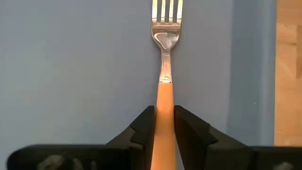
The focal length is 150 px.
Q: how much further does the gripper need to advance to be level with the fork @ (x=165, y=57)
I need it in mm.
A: 16
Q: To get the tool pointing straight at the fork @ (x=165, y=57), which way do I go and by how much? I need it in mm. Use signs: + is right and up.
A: [+0, +35]
